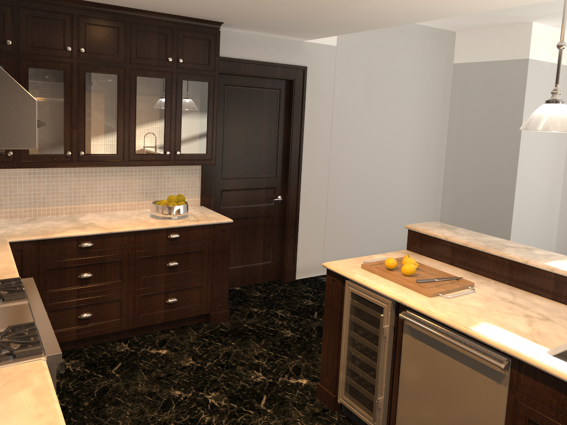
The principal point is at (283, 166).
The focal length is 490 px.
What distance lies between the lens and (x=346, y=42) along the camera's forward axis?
5.42 m

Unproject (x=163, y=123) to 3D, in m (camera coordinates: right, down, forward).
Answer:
(-1.00, -0.36, 4.09)

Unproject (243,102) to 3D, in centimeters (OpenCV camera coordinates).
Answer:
(-40, -64, 492)

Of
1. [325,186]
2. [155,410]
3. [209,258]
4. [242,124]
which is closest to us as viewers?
[155,410]

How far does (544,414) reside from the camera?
195 centimetres

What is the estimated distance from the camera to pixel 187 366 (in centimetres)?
349

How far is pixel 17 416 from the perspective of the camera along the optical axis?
1.44 meters

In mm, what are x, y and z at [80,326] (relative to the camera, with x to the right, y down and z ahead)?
(-1501, 1187, 3615)

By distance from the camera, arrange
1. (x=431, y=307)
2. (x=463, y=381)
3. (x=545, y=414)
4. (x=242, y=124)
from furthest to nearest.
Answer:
(x=242, y=124) → (x=431, y=307) → (x=463, y=381) → (x=545, y=414)

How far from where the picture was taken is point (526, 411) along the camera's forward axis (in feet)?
6.61

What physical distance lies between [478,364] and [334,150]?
11.5ft

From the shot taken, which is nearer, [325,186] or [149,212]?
[149,212]

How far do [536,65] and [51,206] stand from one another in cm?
533

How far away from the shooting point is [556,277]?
2602 millimetres

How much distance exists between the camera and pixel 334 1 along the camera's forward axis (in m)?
3.26

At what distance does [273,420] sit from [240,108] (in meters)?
2.91

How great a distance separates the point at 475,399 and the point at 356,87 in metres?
3.89

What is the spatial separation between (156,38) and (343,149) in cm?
250

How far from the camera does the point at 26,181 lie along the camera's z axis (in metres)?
3.85

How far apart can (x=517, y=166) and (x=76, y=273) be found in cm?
482

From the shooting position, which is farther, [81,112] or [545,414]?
[81,112]

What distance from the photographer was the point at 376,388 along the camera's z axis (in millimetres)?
2655

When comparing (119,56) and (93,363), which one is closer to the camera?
(93,363)
